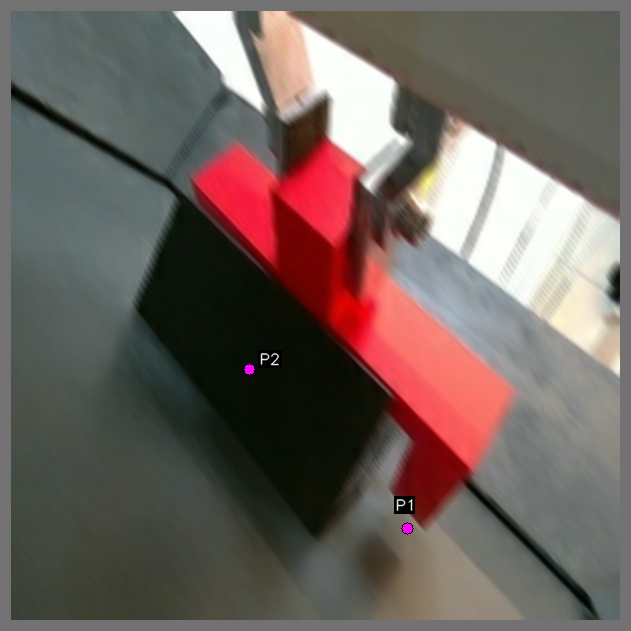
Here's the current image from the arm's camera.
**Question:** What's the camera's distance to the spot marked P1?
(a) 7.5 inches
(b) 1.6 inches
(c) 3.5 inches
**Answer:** a

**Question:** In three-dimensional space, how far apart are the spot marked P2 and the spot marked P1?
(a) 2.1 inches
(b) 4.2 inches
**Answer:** b

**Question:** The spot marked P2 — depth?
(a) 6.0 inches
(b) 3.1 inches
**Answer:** a

